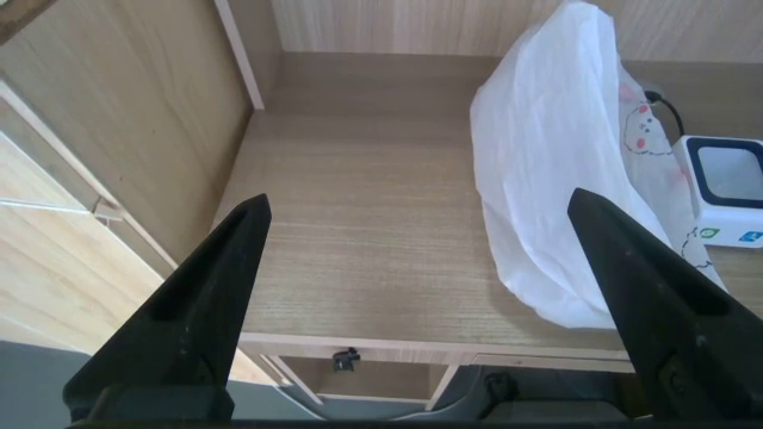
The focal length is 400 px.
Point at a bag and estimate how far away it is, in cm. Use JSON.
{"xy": [568, 135], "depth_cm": 32.7}
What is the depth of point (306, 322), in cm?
38.3
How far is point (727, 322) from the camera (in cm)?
7.4
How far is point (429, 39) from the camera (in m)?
0.601
